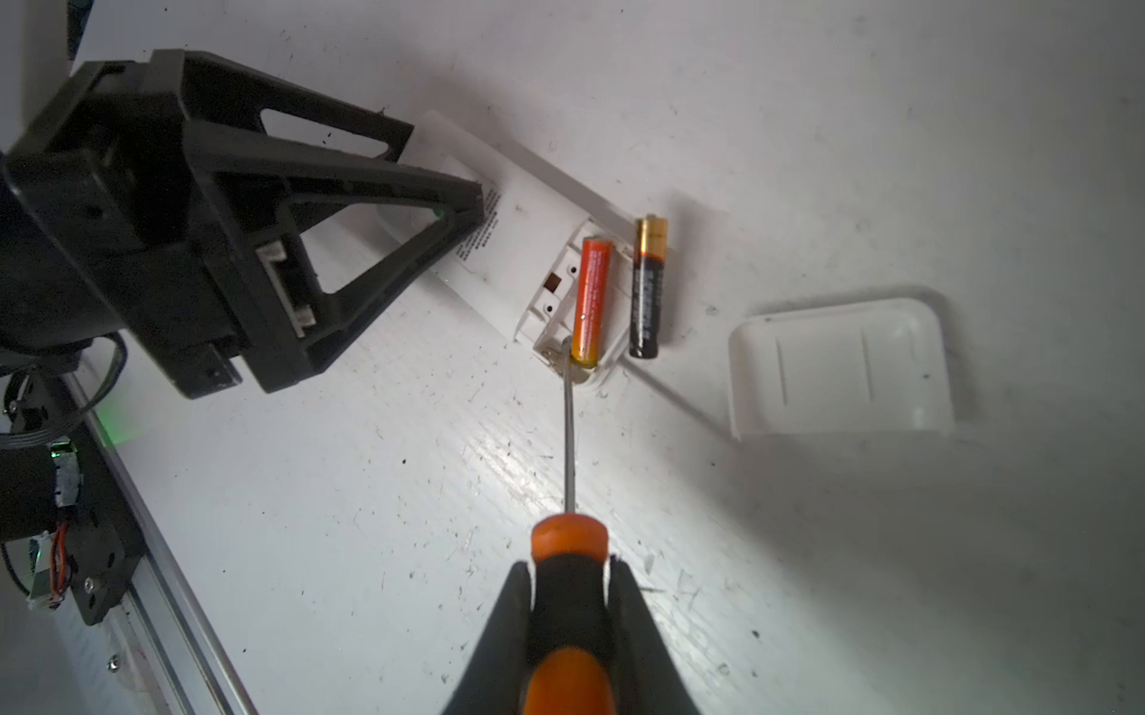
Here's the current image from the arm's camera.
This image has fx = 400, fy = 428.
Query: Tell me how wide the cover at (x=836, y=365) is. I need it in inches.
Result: 1.4 in
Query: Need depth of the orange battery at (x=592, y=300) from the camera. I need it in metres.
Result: 0.139 m
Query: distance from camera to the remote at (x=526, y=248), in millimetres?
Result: 148 mm
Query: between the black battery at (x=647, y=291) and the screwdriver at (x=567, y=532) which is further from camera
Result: the black battery
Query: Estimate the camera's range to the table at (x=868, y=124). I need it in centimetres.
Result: 12.4 cm
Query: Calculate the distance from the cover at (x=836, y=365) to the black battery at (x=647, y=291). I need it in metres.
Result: 0.061 m
